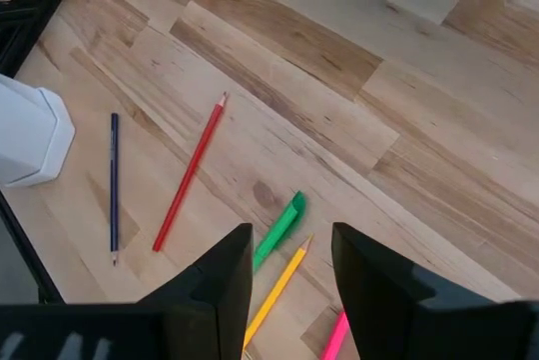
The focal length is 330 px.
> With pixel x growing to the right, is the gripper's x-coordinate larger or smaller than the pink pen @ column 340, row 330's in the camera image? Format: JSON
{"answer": "smaller"}
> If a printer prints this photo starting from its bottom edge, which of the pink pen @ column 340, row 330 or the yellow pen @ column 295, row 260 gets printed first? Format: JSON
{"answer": "the pink pen"}
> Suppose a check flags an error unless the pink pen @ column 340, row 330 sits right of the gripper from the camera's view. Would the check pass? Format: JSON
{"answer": "yes"}
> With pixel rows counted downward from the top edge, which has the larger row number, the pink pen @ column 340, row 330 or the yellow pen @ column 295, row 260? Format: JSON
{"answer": "the pink pen"}
